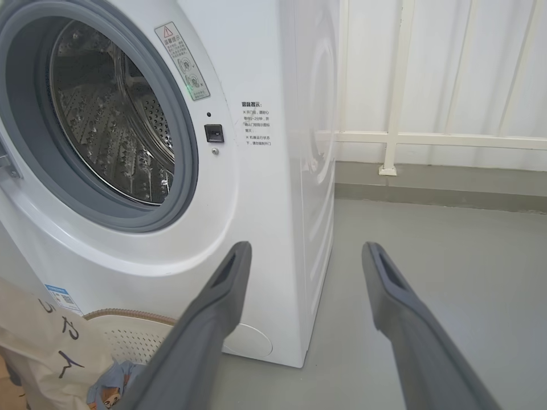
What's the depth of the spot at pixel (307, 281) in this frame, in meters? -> Its depth is about 0.478 meters.
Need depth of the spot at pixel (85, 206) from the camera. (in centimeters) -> Looks like 48.5 centimeters.
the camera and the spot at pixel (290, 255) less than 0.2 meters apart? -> no
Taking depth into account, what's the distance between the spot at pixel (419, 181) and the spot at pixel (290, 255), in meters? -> I get 0.899 meters.
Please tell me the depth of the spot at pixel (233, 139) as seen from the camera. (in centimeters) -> The camera is 33.2 centimeters from the spot at pixel (233, 139).
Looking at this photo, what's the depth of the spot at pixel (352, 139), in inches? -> The spot at pixel (352, 139) sits about 43.3 inches away.
